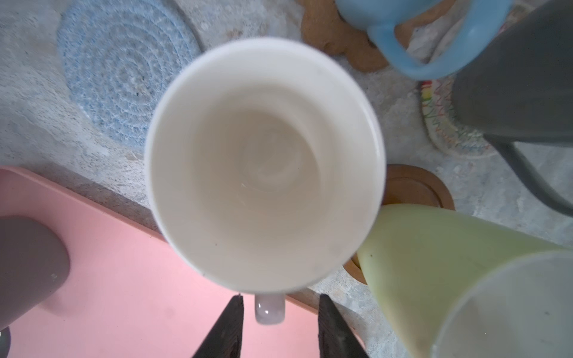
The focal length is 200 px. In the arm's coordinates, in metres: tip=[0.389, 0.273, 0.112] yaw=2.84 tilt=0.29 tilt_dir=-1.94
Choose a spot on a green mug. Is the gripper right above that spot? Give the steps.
Green mug: pixel (470, 285)
Where the gripper would land: (273, 304)
Error right in the picture ≈ 0.075 m
Error up in the picture ≈ 0.020 m
Picture right, in the arm's axes = (cos(yaw), sin(yaw)) = (cos(2.84), sin(2.84)) = (-0.955, 0.297)
Picture up, in the arm's axes = (-sin(yaw), cos(yaw)) = (-0.297, -0.955)
Move = error right × picture right + error up × picture up = 0.075 × (-0.955, 0.297) + 0.020 × (-0.297, -0.955) = (-0.078, 0.003) m
Goal = tip + move = (0.389, 0.273) + (-0.078, 0.003) = (0.311, 0.276) m
Distance to move = √((-0.078)² + 0.003²) = 0.078 m
Lined up (within 0.02 m)? 0.078 ≥ 0.02, so no
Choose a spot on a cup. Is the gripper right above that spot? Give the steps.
Cup: pixel (374, 16)
Where the gripper would land: (273, 304)
Error right in the picture ≈ 0.060 m
Error up in the picture ≈ 0.141 m
Picture right, in the arm's axes = (cos(yaw), sin(yaw)) = (cos(2.84), sin(2.84)) = (-0.955, 0.297)
Picture up, in the arm's axes = (-sin(yaw), cos(yaw)) = (-0.297, -0.955)
Move = error right × picture right + error up × picture up = 0.060 × (-0.955, 0.297) + 0.141 × (-0.297, -0.955) = (-0.099, -0.117) m
Goal = tip + move = (0.389, 0.273) + (-0.099, -0.117) = (0.290, 0.156) m
Distance to move = √((-0.099)² + (-0.117)²) = 0.153 m
Lined up (within 0.02 m)? 0.153 ≥ 0.02, so no
